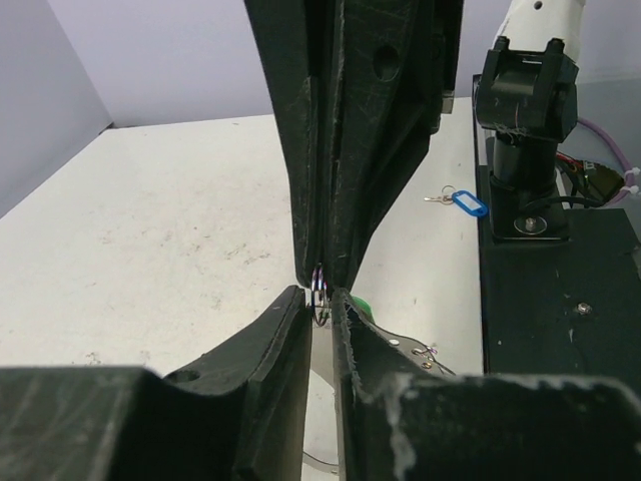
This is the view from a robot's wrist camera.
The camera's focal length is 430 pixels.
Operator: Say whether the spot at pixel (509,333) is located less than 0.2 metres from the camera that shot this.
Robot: no
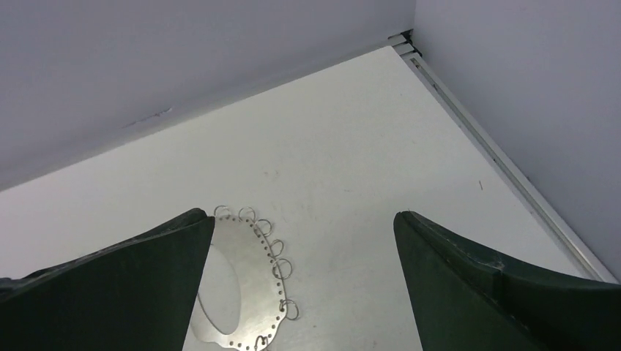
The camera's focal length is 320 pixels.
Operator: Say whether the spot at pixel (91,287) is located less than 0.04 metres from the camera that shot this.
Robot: no
